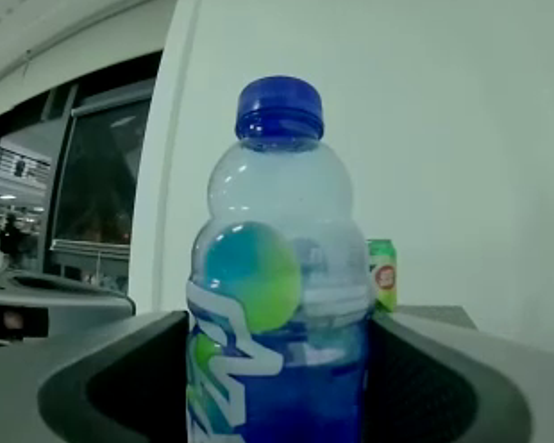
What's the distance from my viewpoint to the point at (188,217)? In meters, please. Approximately 0.739 meters
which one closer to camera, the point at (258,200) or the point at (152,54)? The point at (258,200)
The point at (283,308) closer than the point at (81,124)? Yes
